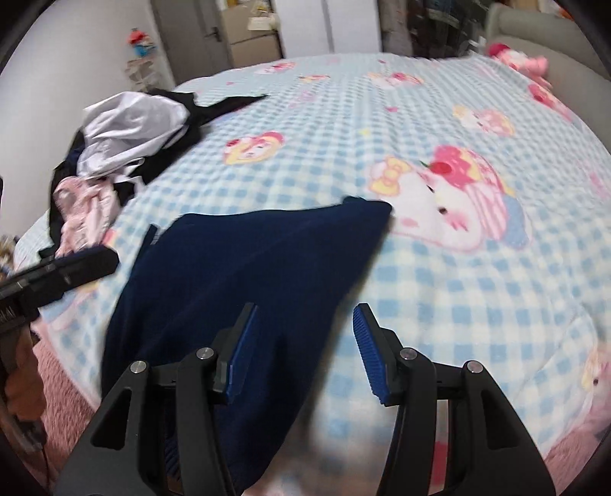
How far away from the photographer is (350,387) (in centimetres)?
12.7

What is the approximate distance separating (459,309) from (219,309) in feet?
0.566

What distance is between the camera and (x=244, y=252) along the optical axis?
18.5cm

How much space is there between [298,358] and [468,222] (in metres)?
0.203

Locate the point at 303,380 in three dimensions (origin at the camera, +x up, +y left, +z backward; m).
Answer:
(-0.080, 0.001, -0.128)

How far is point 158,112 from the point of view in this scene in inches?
13.10

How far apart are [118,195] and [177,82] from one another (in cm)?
291.5

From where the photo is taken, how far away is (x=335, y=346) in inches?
5.78

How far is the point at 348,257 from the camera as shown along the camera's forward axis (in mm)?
174

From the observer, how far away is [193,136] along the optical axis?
1.389 feet

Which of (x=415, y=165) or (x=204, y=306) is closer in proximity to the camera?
(x=204, y=306)

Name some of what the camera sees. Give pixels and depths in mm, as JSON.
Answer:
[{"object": "garment", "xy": [237, 275], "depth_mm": 171}]

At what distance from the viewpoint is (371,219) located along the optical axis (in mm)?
196

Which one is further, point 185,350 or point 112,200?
point 112,200

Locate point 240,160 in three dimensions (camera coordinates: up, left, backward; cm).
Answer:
(13.3, 9.5, -32.7)

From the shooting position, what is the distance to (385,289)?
161mm

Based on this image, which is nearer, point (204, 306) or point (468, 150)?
point (204, 306)

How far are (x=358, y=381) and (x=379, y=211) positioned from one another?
0.142m
